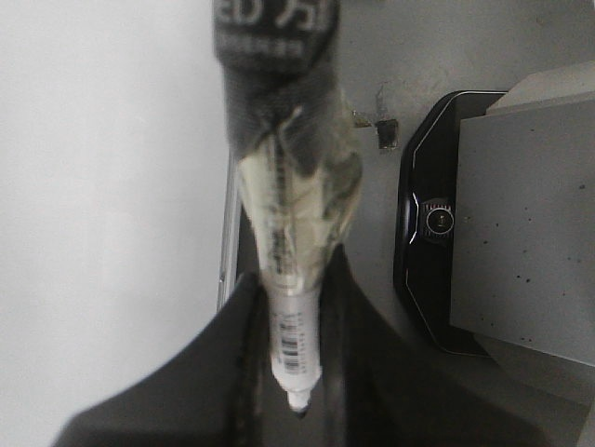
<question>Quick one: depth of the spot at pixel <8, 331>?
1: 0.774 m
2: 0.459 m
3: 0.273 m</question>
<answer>3</answer>
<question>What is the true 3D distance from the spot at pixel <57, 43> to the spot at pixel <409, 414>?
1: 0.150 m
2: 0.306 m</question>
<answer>2</answer>
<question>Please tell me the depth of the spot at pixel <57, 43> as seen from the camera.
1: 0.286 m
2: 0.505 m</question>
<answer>1</answer>
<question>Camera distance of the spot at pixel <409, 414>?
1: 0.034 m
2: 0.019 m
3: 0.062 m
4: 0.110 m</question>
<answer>3</answer>
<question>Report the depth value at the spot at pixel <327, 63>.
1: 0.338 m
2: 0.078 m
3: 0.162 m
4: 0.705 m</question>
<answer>2</answer>
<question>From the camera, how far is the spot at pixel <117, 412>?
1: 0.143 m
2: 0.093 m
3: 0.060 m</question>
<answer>3</answer>
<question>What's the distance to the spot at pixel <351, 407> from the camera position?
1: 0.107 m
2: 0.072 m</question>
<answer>2</answer>
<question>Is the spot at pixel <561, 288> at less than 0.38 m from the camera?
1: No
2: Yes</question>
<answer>1</answer>
